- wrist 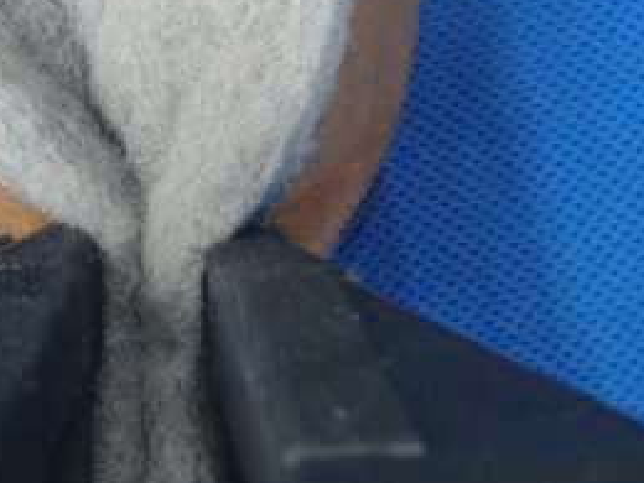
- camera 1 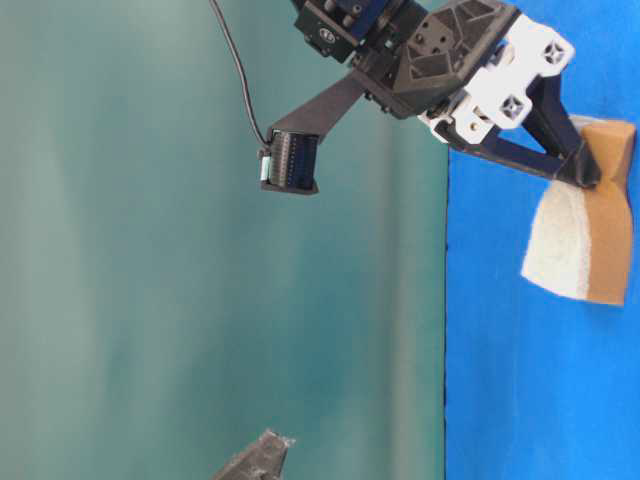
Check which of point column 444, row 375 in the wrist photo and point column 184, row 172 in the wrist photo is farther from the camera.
Point column 184, row 172 in the wrist photo
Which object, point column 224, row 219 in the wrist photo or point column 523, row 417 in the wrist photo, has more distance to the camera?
Point column 224, row 219 in the wrist photo
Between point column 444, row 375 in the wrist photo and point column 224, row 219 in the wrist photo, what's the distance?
0.050 m
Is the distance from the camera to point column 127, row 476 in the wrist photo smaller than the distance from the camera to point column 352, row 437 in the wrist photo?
No
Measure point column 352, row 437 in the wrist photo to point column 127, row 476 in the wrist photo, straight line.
0.073 m
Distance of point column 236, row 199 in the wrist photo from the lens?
0.147 m
